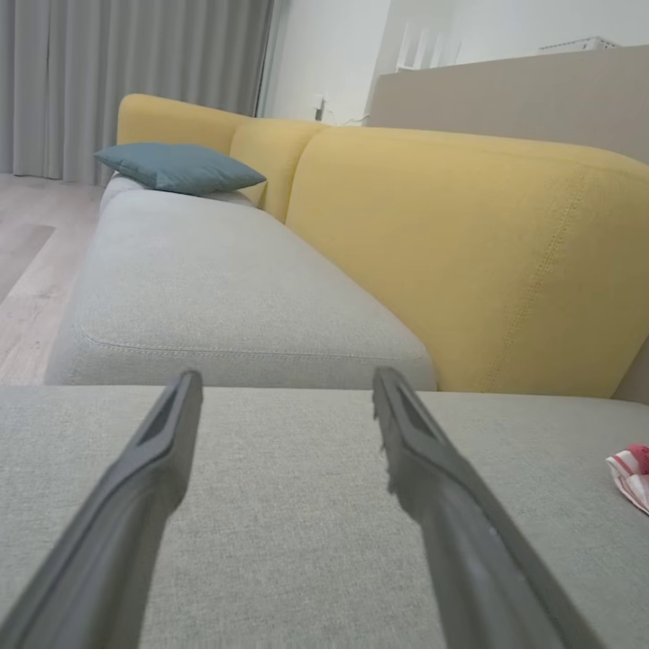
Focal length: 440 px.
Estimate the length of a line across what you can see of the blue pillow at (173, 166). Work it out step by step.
Actual size ≈ 65.7 cm
Edges: (94, 156), (265, 179)
Size in pixels = √((265 - 94)² + (179 - 156)²) = 173 px
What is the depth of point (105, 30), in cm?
292.5
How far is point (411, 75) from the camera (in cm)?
144.7
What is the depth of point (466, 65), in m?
1.197
